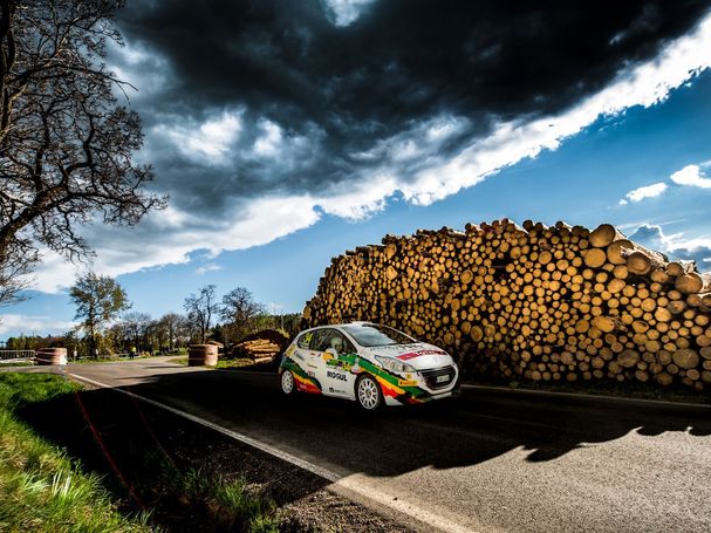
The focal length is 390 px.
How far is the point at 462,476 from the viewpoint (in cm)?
349

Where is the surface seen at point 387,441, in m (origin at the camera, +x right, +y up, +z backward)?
(0.37, -2.06, -4.63)

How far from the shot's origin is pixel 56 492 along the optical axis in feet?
8.74

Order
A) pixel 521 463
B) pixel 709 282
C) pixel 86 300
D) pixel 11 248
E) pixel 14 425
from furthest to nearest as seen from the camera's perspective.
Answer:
1. pixel 86 300
2. pixel 11 248
3. pixel 709 282
4. pixel 14 425
5. pixel 521 463

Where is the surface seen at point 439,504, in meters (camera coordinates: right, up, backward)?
(0.64, -1.81, -2.99)

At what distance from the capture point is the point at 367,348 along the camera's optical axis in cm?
641

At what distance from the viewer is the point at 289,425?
220 inches

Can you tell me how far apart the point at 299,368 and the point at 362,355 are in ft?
6.24

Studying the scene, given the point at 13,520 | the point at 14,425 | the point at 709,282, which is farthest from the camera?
the point at 709,282

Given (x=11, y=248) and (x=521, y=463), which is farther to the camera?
(x=11, y=248)

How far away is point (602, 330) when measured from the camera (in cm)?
799

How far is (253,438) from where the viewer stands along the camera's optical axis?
16.5 ft

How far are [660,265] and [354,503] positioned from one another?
7632mm

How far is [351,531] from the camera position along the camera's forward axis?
265cm

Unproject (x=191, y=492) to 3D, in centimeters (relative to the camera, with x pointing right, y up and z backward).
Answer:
(-148, -204, -352)

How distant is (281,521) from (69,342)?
61.9 meters

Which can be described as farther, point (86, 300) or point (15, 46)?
point (86, 300)

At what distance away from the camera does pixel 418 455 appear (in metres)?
4.08

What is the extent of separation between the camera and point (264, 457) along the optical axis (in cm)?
424

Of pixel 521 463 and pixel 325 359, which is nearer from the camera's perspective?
pixel 521 463

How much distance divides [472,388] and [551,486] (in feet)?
16.7

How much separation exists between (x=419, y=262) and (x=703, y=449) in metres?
8.01

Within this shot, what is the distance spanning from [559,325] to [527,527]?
683cm
